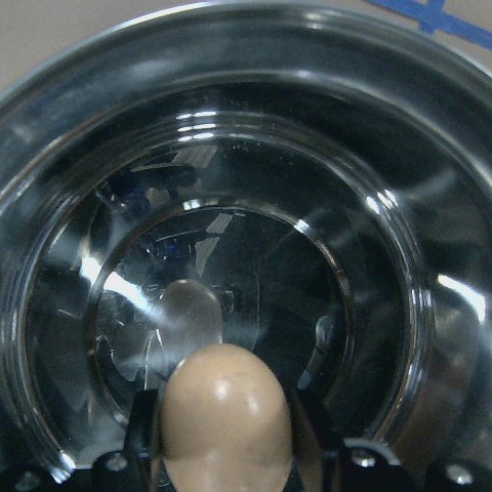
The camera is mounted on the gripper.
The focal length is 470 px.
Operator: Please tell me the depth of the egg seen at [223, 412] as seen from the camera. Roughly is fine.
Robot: 143 mm
